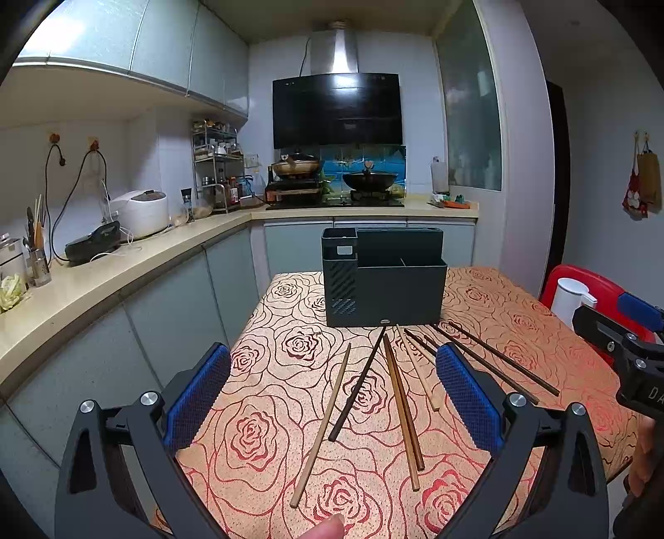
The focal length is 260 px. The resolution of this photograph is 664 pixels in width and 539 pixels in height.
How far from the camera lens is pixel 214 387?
0.091 m

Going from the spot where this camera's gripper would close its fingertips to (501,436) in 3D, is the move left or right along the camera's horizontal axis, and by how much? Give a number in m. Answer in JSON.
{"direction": "right", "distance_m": 0.051}

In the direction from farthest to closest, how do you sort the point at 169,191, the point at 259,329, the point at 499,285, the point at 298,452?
1. the point at 169,191
2. the point at 499,285
3. the point at 259,329
4. the point at 298,452

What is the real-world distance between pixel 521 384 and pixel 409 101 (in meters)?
1.826

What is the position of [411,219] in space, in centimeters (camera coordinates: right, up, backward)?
(39.8, 28.1, -121.6)

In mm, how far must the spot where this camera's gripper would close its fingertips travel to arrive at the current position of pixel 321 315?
370

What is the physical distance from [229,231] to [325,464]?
1053 millimetres

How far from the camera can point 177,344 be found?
695 mm

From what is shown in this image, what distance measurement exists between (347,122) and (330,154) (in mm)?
264

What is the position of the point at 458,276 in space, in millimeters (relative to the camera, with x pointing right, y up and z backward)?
(348, -4, -638)

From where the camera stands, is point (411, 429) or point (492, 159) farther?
point (492, 159)

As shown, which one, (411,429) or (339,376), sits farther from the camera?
(339,376)

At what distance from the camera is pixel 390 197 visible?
166.1 cm

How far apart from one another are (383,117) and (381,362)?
1577 millimetres

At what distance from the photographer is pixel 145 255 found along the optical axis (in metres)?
0.604

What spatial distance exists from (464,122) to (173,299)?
65.59 inches

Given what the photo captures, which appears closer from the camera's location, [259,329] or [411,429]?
[411,429]

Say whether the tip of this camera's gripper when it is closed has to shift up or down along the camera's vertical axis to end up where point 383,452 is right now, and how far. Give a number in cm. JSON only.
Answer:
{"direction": "down", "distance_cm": 14.9}

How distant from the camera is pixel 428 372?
327 millimetres

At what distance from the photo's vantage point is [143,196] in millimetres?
843

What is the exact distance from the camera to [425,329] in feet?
1.397

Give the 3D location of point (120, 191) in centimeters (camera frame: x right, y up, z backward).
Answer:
(-111.0, 44.1, -95.4)

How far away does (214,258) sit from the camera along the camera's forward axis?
3.125ft

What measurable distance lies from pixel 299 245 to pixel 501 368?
1134 millimetres

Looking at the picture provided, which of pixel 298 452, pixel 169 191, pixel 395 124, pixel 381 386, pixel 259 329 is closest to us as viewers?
pixel 298 452

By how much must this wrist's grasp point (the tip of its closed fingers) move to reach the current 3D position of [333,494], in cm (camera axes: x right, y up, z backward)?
(0.2, -16.9, -4.1)

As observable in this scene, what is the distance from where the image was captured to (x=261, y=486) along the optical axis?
0.581 ft
